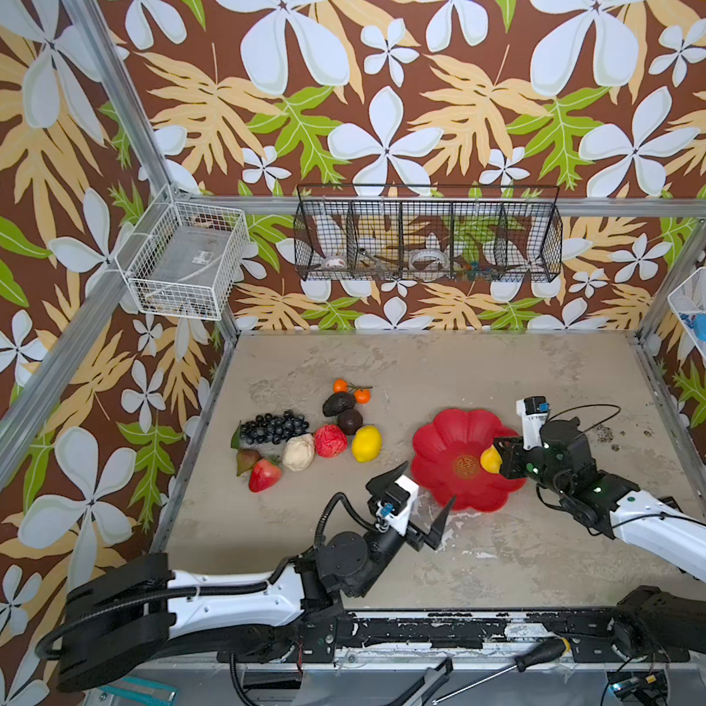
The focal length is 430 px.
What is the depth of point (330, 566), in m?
0.554
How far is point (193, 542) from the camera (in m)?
0.865
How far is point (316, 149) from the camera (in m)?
0.865
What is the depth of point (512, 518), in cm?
89.9
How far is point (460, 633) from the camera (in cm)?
76.6
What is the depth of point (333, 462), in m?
0.964
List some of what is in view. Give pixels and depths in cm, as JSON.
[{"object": "black handled screwdriver", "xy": [545, 651], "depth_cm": 72.6}, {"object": "red strawberry", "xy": [265, 473], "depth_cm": 91.3}, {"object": "aluminium frame beam", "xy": [67, 360], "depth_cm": 62.4}, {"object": "dark avocado", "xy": [333, 403], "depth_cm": 101.2}, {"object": "black grape bunch", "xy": [266, 428], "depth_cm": 97.4}, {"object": "orange tangerine pair", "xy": [362, 394], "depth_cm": 105.8}]
